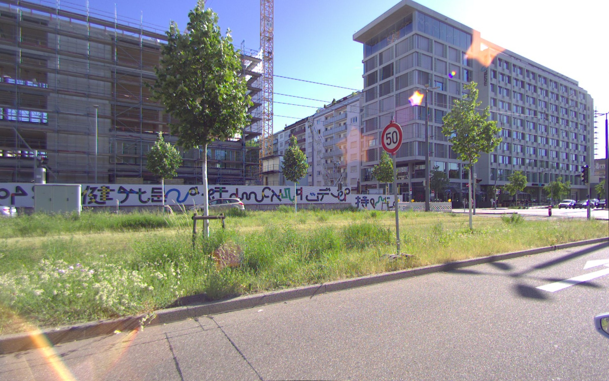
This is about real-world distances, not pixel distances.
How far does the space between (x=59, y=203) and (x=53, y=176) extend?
1889 cm

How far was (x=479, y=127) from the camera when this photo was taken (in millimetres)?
11499

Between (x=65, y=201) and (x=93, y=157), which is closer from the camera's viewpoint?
(x=65, y=201)

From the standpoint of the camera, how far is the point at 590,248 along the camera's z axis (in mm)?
8658

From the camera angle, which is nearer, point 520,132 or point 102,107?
point 102,107

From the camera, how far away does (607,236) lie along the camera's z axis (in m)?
11.1

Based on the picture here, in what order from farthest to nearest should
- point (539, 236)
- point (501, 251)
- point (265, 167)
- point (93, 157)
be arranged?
point (265, 167) > point (93, 157) > point (539, 236) > point (501, 251)

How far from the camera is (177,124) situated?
6499mm

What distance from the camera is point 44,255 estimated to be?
753 cm

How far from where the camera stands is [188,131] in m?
6.81

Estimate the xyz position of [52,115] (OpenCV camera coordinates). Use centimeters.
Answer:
(-2729, -792, 3347)

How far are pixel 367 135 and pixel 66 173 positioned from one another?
51.6 m

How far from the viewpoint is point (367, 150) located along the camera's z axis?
2618 inches

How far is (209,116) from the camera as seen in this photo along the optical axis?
22.7 feet

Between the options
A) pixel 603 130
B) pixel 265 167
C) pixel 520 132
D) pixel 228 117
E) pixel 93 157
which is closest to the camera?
pixel 228 117

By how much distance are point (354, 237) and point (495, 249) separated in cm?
394

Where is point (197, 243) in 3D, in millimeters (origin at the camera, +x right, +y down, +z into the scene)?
(-2252, 1008, 6406)

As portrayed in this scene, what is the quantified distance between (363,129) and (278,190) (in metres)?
37.0

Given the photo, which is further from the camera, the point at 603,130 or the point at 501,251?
the point at 603,130

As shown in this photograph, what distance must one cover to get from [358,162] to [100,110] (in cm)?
5327

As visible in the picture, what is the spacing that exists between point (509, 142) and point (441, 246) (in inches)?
2949

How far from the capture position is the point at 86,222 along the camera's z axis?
45.2 feet

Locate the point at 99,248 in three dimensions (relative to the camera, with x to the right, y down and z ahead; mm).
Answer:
(-5414, 1386, 8147)
